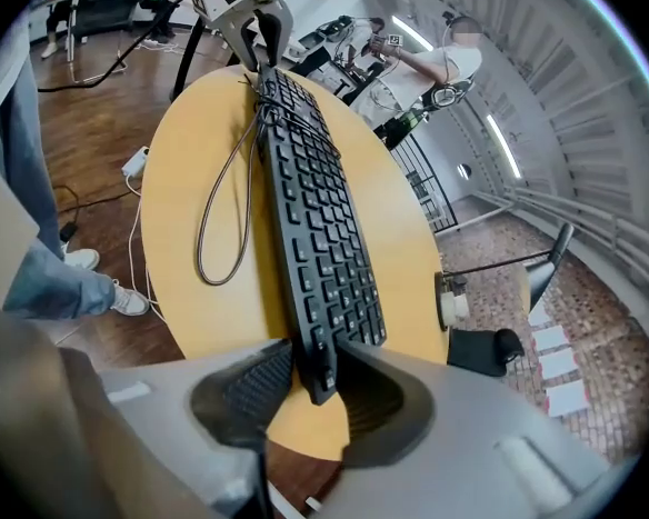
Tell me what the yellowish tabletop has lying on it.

A black keyboard with its cable is lying on the yellowish tabletop.

Which has more distance from the camera: the spot at (213,279) or the spot at (410,306)? Use a full sentence.

Of the spot at (410,306) and the spot at (213,279), the more remote from the camera is the spot at (410,306).

Is the spot at (299,235) nearer to the camera than the keyboard at (313,209), or the other way round? Use a full sentence.

In this photo, of the keyboard at (313,209) and the spot at (299,235), the one closer to the camera is the spot at (299,235).

camera to the spot at (388,232) longer than camera to the spot at (297,297)? Yes or no?

Yes.

Work out how far the spot at (299,235) is from the spot at (410,306). Use a full sentence.

Between the spot at (299,235) and the spot at (410,306), the distance is 11 inches.

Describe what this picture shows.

A wide-angle view from between gripper jaws shows a black keyboard on a light wooden table, with people and equipment around it in a large room.

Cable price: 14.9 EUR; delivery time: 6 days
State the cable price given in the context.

The cable price is 14.9 EUR.

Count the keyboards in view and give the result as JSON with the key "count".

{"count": 1}

